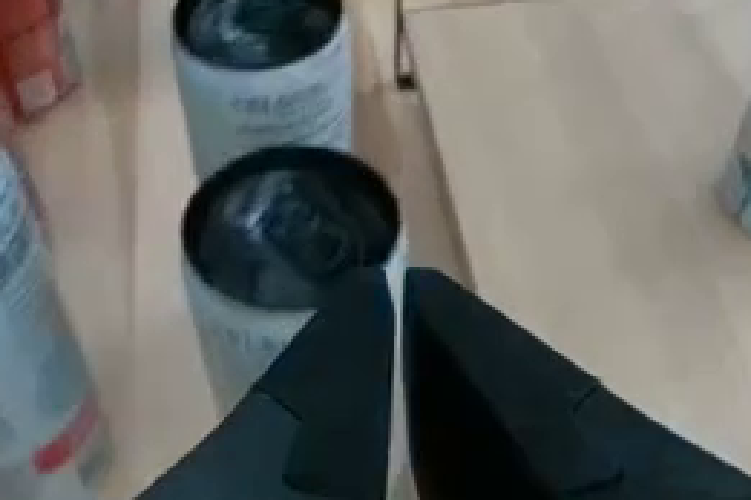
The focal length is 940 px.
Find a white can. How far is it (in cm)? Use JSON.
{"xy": [260, 18], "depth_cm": 29.2}
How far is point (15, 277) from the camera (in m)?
0.261
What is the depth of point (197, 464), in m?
0.063
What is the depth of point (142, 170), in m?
0.463
